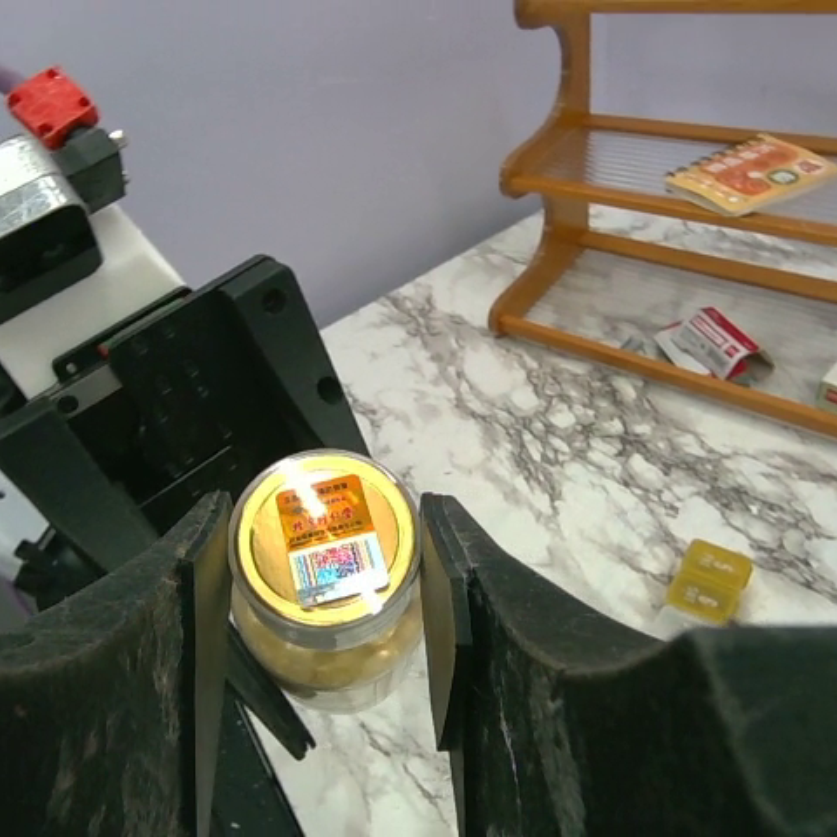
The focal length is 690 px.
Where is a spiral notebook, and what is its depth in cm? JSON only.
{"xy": [761, 173], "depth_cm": 52.7}
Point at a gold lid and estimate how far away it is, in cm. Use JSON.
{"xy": [260, 541], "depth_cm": 13.7}
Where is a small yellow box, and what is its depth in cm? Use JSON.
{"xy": [726, 567], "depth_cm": 46.4}
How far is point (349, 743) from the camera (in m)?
0.465
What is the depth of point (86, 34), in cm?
56.7
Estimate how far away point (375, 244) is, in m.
0.823
